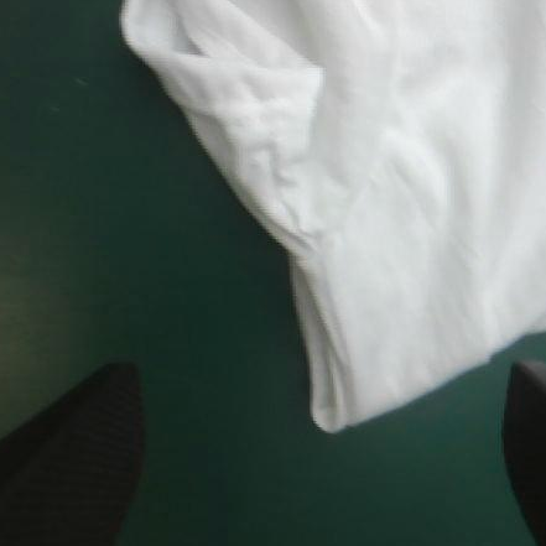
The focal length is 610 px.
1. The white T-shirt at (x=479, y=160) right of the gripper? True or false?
True
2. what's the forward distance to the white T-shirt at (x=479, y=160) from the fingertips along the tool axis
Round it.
Approx. 0.12 metres
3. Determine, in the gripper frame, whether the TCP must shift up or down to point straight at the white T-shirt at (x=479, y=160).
Up
